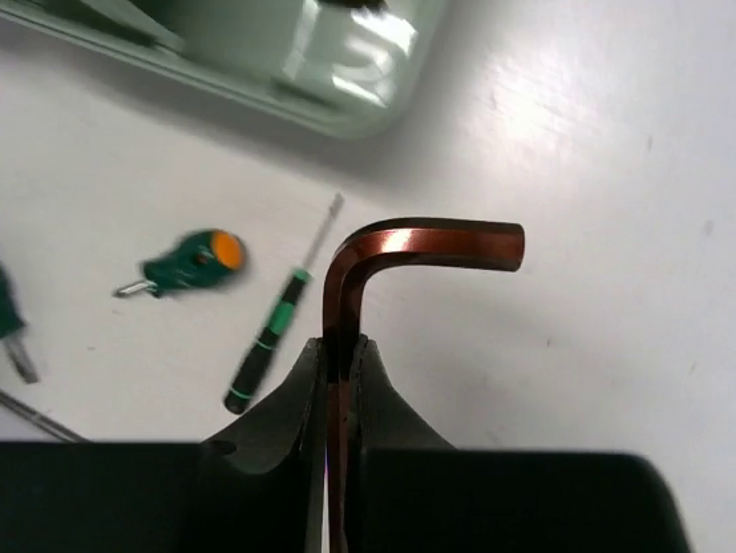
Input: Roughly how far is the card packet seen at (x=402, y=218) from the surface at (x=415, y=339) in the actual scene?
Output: Card packet not visible.
Input: Locate a reddish-brown hex key with one point.
Output: (x=387, y=247)
